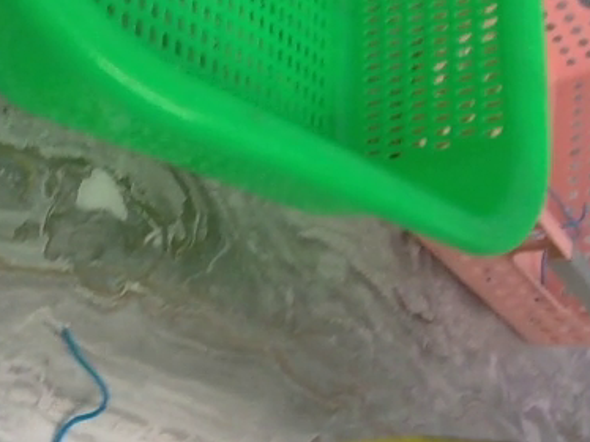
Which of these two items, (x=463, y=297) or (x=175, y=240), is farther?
(x=463, y=297)

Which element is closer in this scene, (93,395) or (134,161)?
(93,395)

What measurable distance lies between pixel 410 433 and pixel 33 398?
0.219m

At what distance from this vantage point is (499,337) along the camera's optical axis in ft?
1.434

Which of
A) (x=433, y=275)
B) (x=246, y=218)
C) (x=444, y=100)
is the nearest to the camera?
(x=246, y=218)

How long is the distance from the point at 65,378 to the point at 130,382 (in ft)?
0.085

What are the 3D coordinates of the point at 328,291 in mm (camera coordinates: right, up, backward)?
(17, -36, -316)

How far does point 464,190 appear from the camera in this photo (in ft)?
0.933

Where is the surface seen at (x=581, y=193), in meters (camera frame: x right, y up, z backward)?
(0.226, 0.021, -0.516)

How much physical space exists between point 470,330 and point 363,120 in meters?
0.165

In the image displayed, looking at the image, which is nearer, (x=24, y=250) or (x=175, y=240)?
(x=24, y=250)

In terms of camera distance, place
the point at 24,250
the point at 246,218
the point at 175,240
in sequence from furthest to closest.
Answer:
the point at 246,218
the point at 175,240
the point at 24,250

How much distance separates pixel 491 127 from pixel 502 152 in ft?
0.051

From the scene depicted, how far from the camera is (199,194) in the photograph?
0.267 metres

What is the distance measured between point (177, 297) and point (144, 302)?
0.016 m

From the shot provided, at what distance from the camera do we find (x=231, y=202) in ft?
0.917

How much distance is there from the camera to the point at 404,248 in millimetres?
374

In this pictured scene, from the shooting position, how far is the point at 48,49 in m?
0.129

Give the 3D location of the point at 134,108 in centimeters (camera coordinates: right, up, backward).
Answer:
(-3.6, 2.5, -13.9)

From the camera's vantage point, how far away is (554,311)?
405 mm

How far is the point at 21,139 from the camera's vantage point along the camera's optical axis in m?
0.212

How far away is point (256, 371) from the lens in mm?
269
